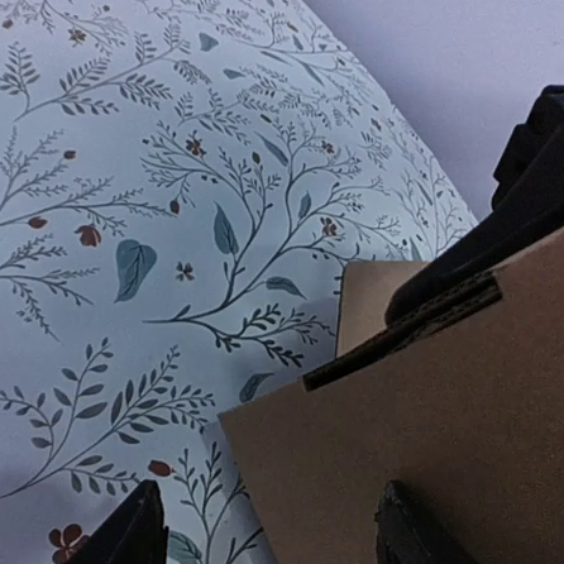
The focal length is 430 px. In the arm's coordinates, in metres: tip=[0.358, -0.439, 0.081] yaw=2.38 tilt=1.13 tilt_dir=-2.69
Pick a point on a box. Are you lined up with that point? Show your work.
Box: at (522, 410)
Going straight down, the gripper lands at: (151, 509)
Gap right in the image ~ 0.012 m
Gap up in the image ~ 0.010 m
Image right, in the arm's axes = (cos(yaw), sin(yaw)) = (cos(2.38), sin(2.38)) = (-0.724, 0.690)
Image up, in the arm's axes = (-sin(yaw), cos(yaw)) = (-0.690, -0.724)
Move = gap right * image right + gap up * image up = 0.012 * (-0.724, 0.690) + 0.010 * (-0.690, -0.724) = (-0.016, 0.001) m
Goal = tip + move = (0.358, -0.439) + (-0.016, 0.001) = (0.342, -0.438) m
Distance to move = sqrt((-0.016)**2 + 0.001**2) = 0.016 m
Lined up (within 0.02 m)? 0.016 < 0.02, so yes
